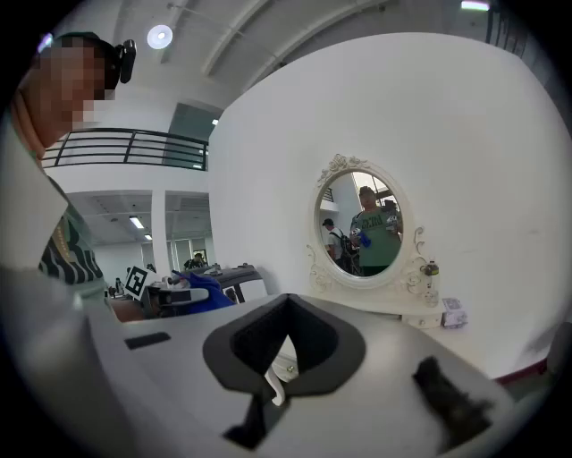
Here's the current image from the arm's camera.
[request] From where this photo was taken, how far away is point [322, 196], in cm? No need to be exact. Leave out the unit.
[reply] 77
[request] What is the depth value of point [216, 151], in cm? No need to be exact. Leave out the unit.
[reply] 193
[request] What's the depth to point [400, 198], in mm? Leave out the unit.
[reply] 478
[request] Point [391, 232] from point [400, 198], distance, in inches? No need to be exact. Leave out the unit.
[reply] 6
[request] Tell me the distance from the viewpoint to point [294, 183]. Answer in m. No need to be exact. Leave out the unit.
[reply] 0.87
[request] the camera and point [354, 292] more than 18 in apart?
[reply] yes
